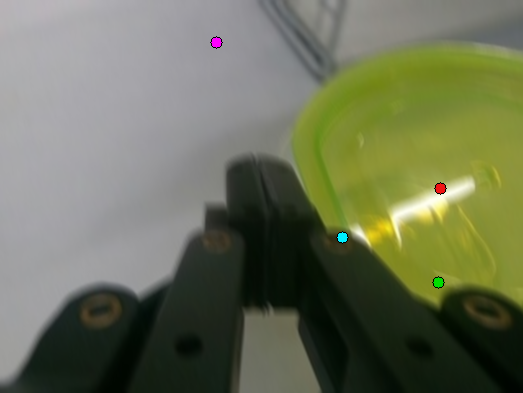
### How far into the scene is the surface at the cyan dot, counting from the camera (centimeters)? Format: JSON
{"result_cm": 8.3}

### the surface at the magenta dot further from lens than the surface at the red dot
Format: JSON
{"result": true}

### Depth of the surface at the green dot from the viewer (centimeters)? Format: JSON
{"result_cm": 14.1}

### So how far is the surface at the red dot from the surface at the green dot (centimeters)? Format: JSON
{"result_cm": 4.7}

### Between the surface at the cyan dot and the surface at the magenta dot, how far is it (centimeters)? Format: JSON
{"result_cm": 17.7}

